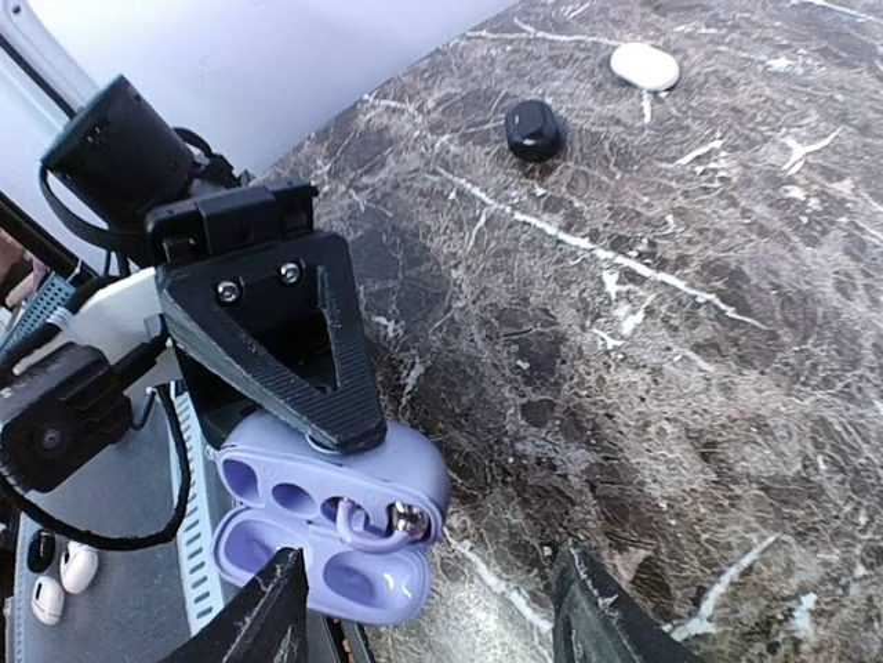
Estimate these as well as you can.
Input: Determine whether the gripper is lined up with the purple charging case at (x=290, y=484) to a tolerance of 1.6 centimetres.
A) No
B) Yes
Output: A
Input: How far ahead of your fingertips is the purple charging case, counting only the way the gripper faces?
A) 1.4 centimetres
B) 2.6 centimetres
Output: B
